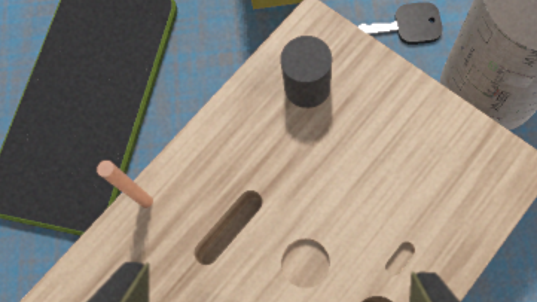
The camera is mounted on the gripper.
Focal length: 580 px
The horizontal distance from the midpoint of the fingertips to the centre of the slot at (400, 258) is 0.049m.
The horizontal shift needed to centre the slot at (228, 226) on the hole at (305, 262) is 0.035m.
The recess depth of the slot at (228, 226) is 0.018m.
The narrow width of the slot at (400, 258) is 0.006m.
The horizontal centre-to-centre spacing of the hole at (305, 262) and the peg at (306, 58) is 0.079m.
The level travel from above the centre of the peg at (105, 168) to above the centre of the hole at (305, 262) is 0.073m.
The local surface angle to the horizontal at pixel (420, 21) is 1°.
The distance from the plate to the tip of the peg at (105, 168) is 0.051m.
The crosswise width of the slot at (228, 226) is 0.010m.
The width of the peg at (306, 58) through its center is 0.021m.
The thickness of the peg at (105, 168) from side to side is 0.006m.
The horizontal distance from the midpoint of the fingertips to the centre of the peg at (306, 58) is 0.100m.
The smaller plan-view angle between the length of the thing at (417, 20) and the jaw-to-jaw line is 8°.
